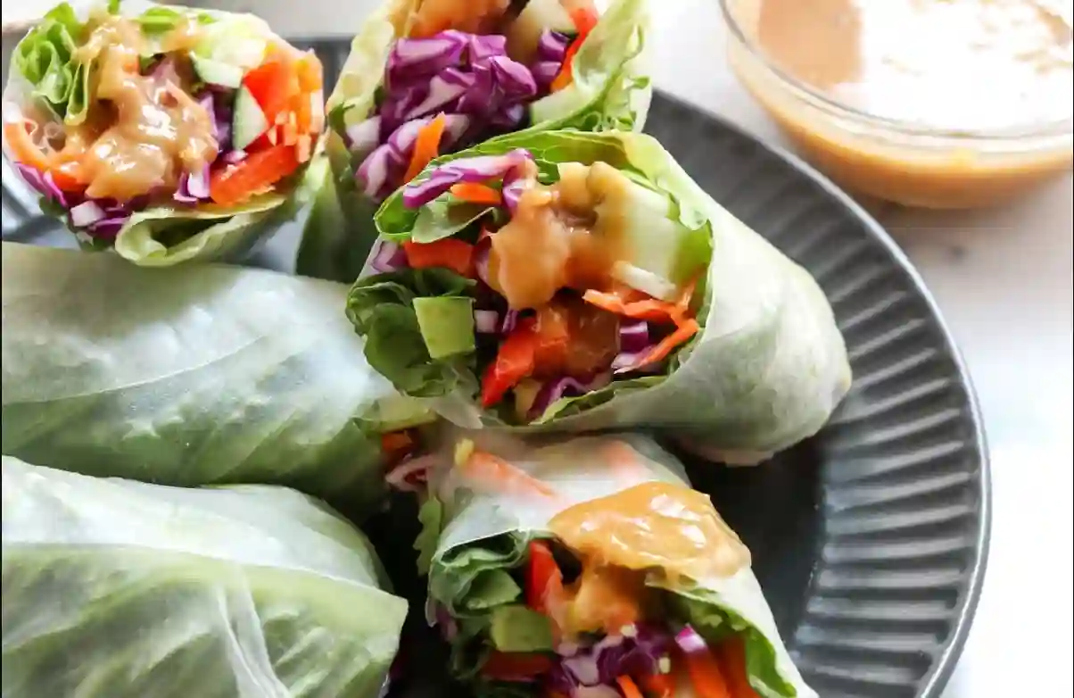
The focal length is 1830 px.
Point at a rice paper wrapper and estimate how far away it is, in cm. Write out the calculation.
Position in the image: (731, 354)
Edge pixels: (388, 200), (843, 393)
Apparent span = sqrt((843 - 388)**2 + (393 - 200)**2) = 494 px
Real span ~ 7.9 cm
Depth = focal length * real span / apparent span = 1830 * 7.9 / 494 = 29.3 cm
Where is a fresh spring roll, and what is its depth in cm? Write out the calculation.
Position in the image: (596, 299)
Edge pixels: (382, 247), (846, 363)
Apparent span = sqrt((846 - 382)**2 + (363 - 247)**2) = 478 px
Real span ~ 7.3 cm
Depth = focal length * real span / apparent span = 1830 * 7.3 / 478 = 27.9 cm
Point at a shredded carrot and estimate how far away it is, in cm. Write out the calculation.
Position in the image: (504, 475)
Edge pixels: (466, 461), (554, 495)
Apparent span = sqrt((554 - 466)**2 + (495 - 461)**2) = 94 px
Real span ~ 1.5 cm
Depth = focal length * real span / apparent span = 1830 * 1.5 / 94 = 29.2 cm
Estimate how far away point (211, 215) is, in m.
0.302
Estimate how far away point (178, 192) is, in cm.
29.9
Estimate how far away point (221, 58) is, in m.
0.307
